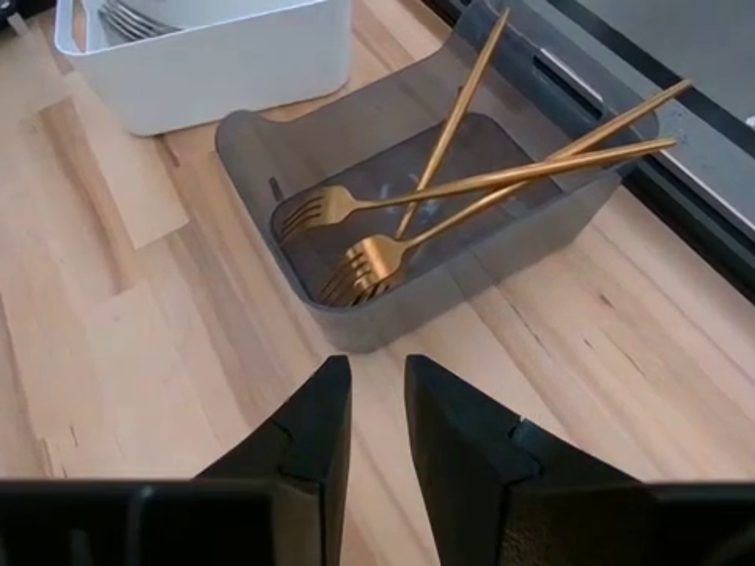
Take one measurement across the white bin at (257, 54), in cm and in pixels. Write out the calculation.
Physical span: about 18.3 cm
Edges: (74, 67), (348, 67)
Span in the image = 348 - 74 = 274 px
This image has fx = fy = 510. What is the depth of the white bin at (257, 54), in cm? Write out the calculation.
Distance = focal length * physical span / span in the image = 510 * 18.3 / 274 = 34.1 cm
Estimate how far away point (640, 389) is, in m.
0.266
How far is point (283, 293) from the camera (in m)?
0.315
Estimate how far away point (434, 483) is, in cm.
9.0
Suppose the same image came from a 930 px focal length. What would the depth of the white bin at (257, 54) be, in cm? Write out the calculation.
Distance = focal length * physical span / span in the image = 930 * 18.3 / 274 = 62.1 cm
